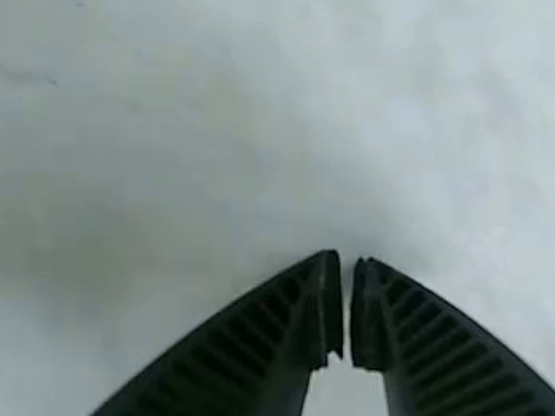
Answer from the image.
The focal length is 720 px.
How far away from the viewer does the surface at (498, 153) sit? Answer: The surface at (498, 153) appears at a camera distance of 112 mm.
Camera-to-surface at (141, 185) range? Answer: Measured from the camera, the surface at (141, 185) is 122 mm away.
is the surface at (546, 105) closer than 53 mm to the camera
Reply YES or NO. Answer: NO
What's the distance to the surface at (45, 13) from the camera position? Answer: The estimated depth of the surface at (45, 13) from the camera is 112 mm.
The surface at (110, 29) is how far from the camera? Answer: As far as I can tell, the surface at (110, 29) is 111 mm from the camera.
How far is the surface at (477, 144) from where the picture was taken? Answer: The surface at (477, 144) appears at a camera distance of 111 mm.
